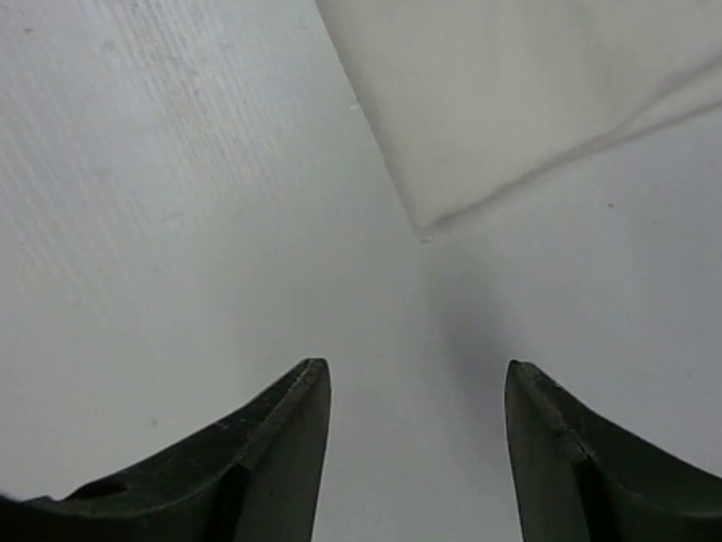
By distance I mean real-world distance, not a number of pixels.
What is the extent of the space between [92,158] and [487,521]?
8.13 inches

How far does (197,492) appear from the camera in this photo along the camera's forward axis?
0.072 meters

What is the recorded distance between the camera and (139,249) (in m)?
0.239

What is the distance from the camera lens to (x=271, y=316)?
242 millimetres

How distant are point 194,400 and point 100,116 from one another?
0.360 ft

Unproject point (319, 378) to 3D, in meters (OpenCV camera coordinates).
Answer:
(-0.009, 0.023, 0.139)

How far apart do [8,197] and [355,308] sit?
0.130m

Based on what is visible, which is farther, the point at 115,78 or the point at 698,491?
the point at 115,78

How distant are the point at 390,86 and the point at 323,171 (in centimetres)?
3.8

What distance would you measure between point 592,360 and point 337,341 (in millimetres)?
98

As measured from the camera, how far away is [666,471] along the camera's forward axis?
0.077 meters

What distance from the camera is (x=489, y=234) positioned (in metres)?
0.228

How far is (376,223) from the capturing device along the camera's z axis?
0.754 ft

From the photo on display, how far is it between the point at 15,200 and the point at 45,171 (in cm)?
1.6

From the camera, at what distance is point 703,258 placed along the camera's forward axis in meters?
0.223

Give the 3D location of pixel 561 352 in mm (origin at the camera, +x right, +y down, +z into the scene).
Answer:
(77, 31, 237)

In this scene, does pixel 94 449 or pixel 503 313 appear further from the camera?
pixel 94 449

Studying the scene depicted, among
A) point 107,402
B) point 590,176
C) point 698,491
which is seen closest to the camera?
point 698,491

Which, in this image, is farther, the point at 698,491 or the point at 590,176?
the point at 590,176

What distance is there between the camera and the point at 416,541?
26.2 centimetres

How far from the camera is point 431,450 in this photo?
0.251 metres

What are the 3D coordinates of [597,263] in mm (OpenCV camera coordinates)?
(87, -3, 227)

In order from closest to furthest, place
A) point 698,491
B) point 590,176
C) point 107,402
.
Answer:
point 698,491 → point 590,176 → point 107,402
